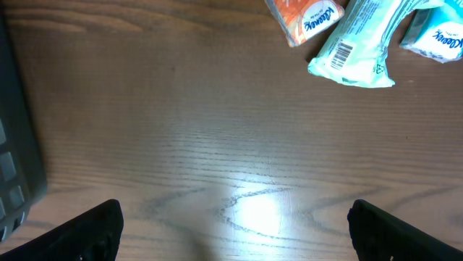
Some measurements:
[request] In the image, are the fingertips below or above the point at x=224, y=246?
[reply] In the image, the fingertips are above the point at x=224, y=246.
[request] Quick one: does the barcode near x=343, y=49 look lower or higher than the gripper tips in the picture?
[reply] In the picture, the barcode near x=343, y=49 appears higher than the gripper tips.
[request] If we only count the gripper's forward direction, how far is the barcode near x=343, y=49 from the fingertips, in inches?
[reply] I'd say 6.2 inches.
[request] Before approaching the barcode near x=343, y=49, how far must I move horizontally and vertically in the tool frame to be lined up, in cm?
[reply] The sideways and vertical offset from the gripper's axis to the barcode near x=343, y=49 is 10.2 centimetres to the right and 4.5 centimetres up.
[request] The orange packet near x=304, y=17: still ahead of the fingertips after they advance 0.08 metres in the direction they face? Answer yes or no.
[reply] Yes
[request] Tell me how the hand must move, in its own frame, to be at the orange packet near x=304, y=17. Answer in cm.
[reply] It's 6.4 centimetres to the right, 7.2 centimetres up and 16.0 centimetres forward in the gripper's frame.
